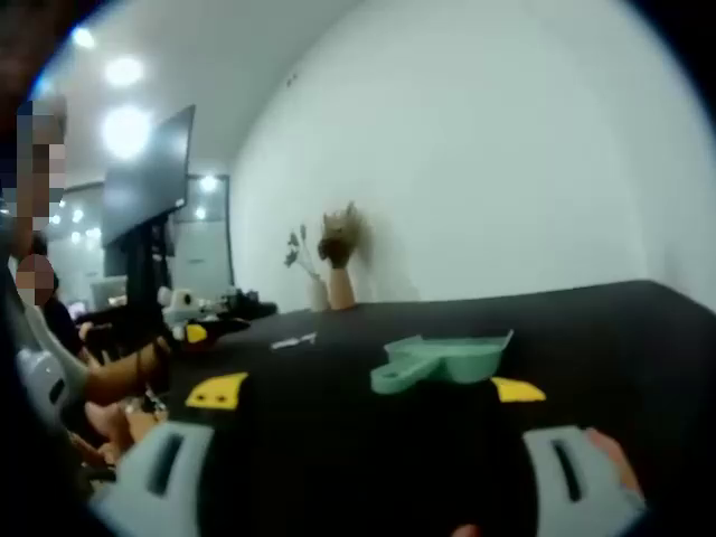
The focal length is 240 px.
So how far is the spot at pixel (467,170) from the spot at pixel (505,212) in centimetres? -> Around 15.7 centimetres
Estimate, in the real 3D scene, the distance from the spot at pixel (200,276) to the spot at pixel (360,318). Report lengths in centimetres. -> Around 239.4 centimetres
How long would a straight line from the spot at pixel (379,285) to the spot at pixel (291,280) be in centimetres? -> Around 70.1 centimetres
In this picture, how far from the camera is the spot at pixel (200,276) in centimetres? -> Around 214.6 centimetres
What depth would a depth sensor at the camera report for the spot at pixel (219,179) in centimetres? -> Around 237.2 centimetres
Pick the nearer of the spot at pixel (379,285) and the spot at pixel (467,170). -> The spot at pixel (467,170)
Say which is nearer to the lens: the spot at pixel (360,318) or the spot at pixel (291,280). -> The spot at pixel (360,318)
